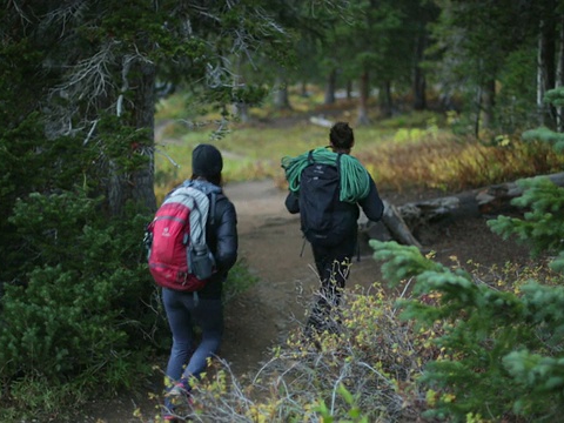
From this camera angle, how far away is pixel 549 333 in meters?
4.41

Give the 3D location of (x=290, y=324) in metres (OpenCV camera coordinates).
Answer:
(0.09, 1.22, 7.69)

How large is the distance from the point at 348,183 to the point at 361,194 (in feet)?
0.46

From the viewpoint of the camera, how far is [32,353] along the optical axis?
5673 mm

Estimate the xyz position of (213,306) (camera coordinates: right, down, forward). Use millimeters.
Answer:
(-490, 674, 5113)

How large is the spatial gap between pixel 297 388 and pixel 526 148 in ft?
24.1

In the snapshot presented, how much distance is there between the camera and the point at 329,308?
6037 mm

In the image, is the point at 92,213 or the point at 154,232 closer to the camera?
the point at 154,232

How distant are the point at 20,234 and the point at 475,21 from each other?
8.26 m

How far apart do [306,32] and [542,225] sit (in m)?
7.46

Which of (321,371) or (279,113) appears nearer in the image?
(321,371)

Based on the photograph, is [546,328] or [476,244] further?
[476,244]

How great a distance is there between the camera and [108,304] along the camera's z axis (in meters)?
6.04

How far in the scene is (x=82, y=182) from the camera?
6.92 meters

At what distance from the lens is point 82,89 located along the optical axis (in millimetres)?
7506

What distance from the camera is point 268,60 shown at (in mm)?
8868

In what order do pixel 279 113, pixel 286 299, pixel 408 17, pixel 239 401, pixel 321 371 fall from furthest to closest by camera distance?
1. pixel 279 113
2. pixel 408 17
3. pixel 286 299
4. pixel 321 371
5. pixel 239 401

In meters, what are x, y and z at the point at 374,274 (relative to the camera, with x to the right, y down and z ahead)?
(1.12, 0.77, 8.73)

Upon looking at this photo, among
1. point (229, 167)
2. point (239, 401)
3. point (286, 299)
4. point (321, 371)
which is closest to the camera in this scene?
point (239, 401)

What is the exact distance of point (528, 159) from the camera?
10.6 meters

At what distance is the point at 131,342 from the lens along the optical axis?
664 cm

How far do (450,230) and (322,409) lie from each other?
21.2ft

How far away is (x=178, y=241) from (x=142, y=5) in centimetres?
321
